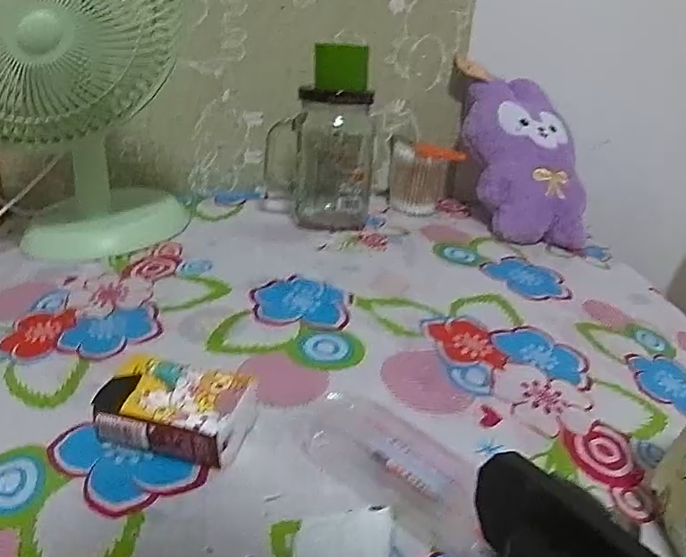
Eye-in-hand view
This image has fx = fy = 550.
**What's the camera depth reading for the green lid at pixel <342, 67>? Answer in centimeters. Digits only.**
49.5

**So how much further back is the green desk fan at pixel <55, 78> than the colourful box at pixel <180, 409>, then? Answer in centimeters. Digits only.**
11.0

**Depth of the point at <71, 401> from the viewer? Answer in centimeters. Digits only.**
27.9

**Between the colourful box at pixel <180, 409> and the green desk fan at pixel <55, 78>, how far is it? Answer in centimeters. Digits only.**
28.0

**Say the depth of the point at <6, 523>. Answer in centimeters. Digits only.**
19.5

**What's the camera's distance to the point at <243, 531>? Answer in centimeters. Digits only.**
21.0

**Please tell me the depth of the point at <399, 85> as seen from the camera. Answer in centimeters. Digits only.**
64.1

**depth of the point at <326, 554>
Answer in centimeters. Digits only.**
17.5

